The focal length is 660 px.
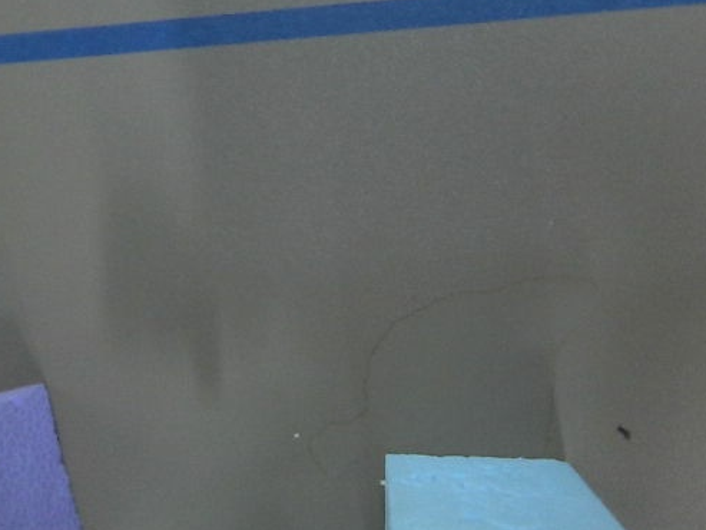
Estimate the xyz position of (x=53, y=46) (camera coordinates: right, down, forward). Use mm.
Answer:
(-102, -75, 219)

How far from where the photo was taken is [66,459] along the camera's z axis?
22.8 centimetres

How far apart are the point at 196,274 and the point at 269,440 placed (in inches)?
2.42

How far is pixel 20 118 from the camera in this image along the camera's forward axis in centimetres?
22.2

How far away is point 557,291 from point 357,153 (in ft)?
0.259

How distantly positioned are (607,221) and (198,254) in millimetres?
135

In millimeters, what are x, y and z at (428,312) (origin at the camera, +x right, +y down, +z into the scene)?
(25, 16, 219)

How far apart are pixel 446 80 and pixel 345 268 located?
0.228ft

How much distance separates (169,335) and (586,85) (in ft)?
0.525

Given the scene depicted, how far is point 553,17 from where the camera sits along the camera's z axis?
0.691 feet

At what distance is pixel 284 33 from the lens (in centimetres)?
21.5

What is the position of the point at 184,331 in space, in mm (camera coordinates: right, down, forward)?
(-58, 23, 224)

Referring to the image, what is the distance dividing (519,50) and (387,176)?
0.058m

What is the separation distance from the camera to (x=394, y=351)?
221 mm

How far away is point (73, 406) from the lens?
0.746 feet

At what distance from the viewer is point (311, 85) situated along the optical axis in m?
0.216

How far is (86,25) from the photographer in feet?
0.716

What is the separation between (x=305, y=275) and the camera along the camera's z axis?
8.69 inches
